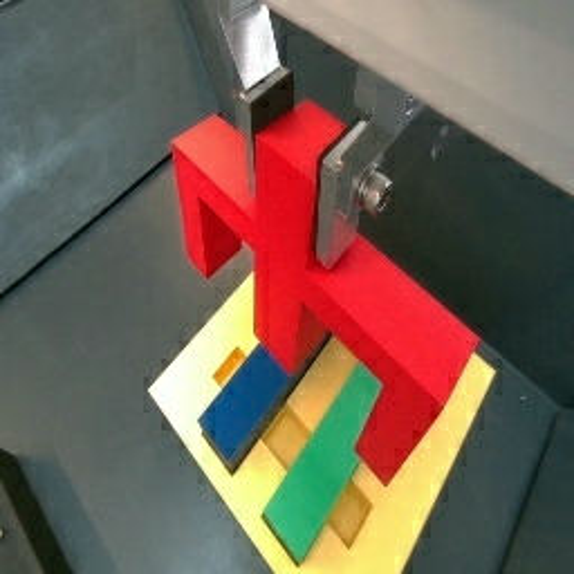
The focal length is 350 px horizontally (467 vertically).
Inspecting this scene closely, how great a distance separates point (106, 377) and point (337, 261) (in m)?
0.328

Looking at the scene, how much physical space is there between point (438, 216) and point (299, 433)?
0.232 meters

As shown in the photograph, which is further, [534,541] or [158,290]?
[158,290]

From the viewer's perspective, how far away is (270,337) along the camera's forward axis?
0.195 m

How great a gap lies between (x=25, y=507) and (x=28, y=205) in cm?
27.0

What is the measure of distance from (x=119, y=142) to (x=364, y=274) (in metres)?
0.451

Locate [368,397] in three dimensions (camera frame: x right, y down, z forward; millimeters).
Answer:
(73, 69, 290)

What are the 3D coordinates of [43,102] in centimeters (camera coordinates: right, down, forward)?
(-29.9, -17.5, 43.7)

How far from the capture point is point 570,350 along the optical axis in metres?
0.340

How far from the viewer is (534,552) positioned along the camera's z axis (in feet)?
0.979

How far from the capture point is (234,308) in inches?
14.04

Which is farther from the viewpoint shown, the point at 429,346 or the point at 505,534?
the point at 505,534

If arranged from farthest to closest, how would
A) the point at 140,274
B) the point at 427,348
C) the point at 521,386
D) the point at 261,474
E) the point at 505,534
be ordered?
the point at 140,274
the point at 521,386
the point at 505,534
the point at 261,474
the point at 427,348

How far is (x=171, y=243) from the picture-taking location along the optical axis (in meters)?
0.458

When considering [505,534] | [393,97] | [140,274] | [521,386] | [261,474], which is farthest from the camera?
[140,274]

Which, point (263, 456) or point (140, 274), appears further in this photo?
point (140, 274)

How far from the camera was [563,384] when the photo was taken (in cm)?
35.8

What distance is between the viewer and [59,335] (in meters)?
0.403

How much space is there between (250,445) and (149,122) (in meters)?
0.388

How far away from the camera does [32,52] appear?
0.431m

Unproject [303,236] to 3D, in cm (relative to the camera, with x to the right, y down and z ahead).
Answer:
(0.9, -1.5, 13.8)

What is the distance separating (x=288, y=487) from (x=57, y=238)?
0.381 metres

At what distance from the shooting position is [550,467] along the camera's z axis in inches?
13.09
